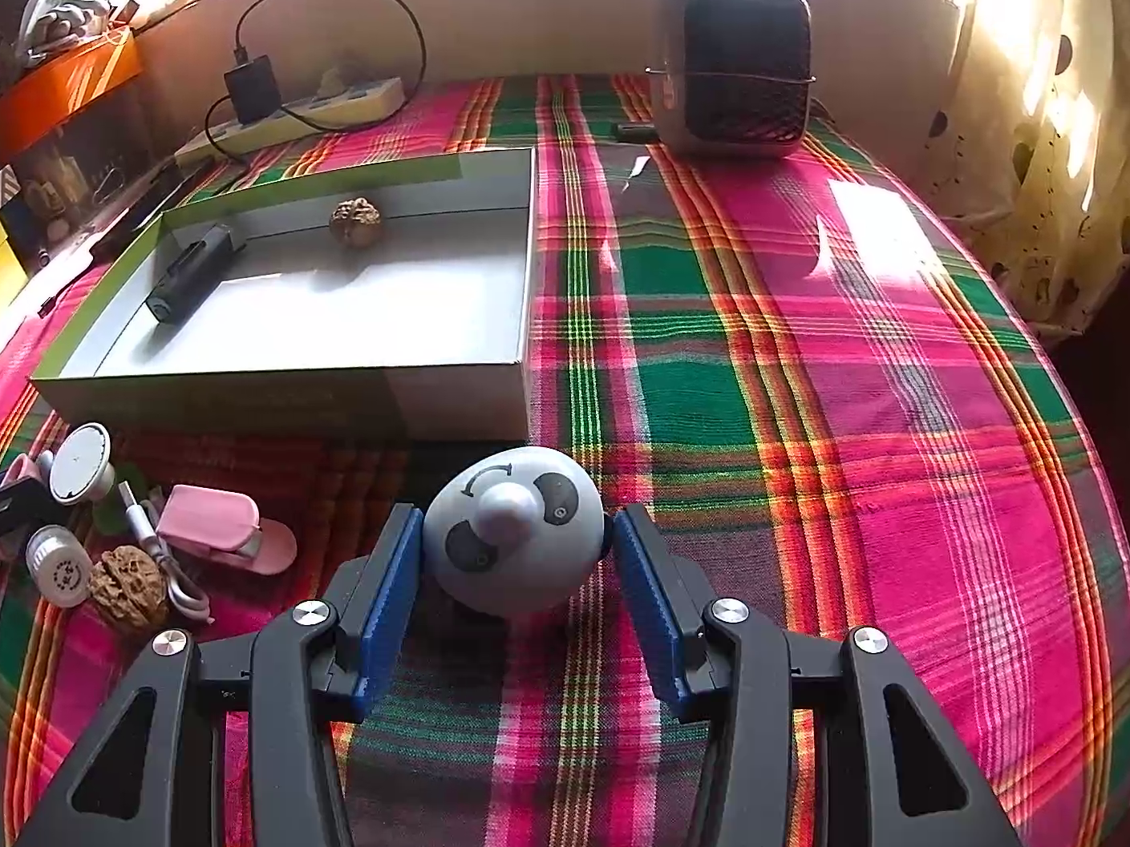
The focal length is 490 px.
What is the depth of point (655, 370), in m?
0.171
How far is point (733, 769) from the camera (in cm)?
4.3
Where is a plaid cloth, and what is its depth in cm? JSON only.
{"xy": [773, 356], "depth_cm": 17.1}
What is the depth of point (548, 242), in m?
0.229
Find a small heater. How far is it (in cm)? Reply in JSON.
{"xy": [733, 78], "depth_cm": 23.7}
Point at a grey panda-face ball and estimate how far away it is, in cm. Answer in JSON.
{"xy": [515, 530], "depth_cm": 10.8}
